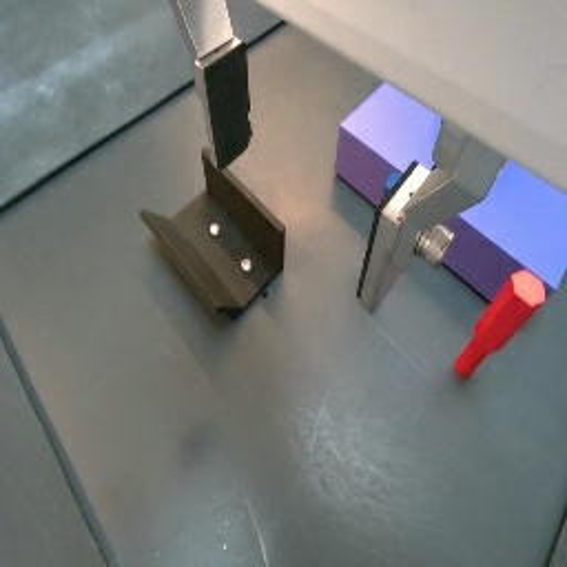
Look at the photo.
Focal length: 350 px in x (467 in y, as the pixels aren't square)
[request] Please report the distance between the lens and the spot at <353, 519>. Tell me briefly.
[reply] Close to 25.9 centimetres.
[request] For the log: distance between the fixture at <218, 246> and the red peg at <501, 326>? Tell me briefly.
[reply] My estimate is 25.6 centimetres.
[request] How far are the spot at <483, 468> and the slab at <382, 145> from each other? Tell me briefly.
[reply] Roughly 24.1 centimetres.
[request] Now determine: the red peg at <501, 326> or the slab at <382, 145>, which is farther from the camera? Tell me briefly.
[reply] The slab, it's more distant.
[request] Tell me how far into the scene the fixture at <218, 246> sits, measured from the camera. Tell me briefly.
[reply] That's 36.1 centimetres.
